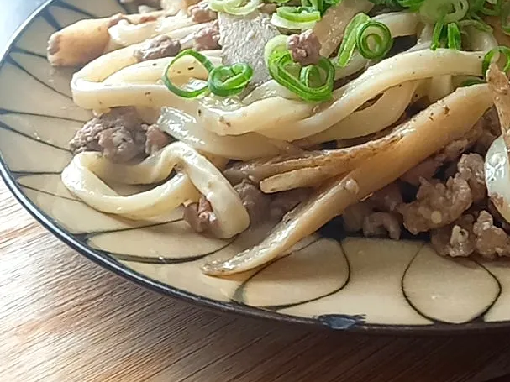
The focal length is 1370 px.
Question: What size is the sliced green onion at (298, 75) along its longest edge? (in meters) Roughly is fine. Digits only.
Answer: 0.03

